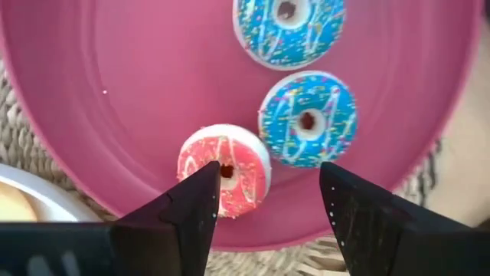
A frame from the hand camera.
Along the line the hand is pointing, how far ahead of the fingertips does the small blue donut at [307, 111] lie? 0.021 m
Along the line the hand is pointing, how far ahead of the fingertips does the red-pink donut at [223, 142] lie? 0.011 m
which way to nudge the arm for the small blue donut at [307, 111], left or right right
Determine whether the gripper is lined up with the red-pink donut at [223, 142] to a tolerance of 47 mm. yes
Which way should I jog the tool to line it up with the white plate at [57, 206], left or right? left
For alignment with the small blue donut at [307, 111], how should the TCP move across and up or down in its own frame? right: 0.020 m, up: 0.025 m
